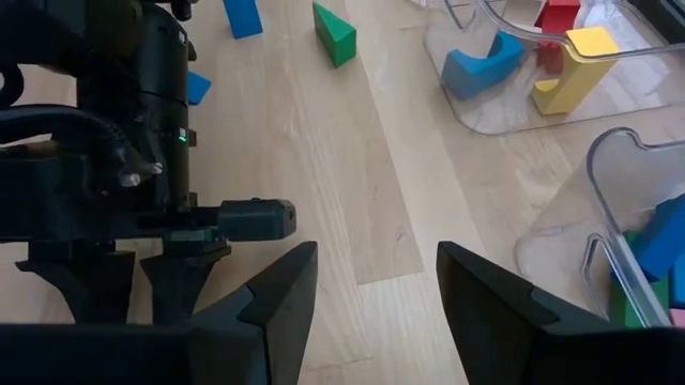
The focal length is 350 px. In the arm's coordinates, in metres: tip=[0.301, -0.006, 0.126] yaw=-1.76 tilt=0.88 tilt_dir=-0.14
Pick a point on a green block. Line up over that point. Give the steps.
Green block: at (336, 32)
Going straight down, the gripper lands at: (375, 323)
Gap right in the picture ≈ -0.024 m
Gap up in the picture ≈ 0.241 m
Picture right, in the arm's axes = (cos(yaw), sin(yaw)) = (cos(-1.76), sin(-1.76)) = (-0.188, -0.982)
Picture up, in the arm's axes = (-sin(yaw), cos(yaw)) = (0.982, -0.188)
Move = gap right × picture right + gap up × picture up = -0.024 × (-0.188, -0.982) + 0.241 × (0.982, -0.188) = (0.241, -0.022) m
Target = tip + move = (0.301, -0.006) + (0.241, -0.022) = (0.542, -0.028) m
Distance to move = √(0.241² + (-0.022)²) = 0.242 m
Lined up before moving (within 0.02 m)? 0.242 ≥ 0.02, so no
